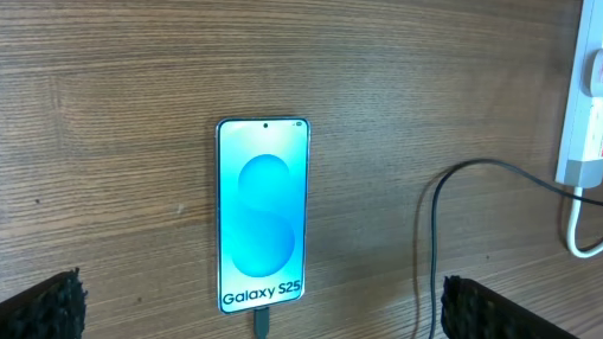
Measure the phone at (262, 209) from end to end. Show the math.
True size: about 14.3 cm
Edges: (262, 119), (262, 305)
Apparent size = 305 - 119 = 186 px
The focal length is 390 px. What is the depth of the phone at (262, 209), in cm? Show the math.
Depth = focal length * true size / apparent size = 390 * 14.3 / 186 = 30.0 cm
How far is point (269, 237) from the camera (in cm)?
28.9
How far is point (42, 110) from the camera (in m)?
0.222
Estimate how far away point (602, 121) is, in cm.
41.2
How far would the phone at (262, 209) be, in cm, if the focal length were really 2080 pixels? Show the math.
Depth = focal length * true size / apparent size = 2080 * 14.3 / 186 = 159.9 cm
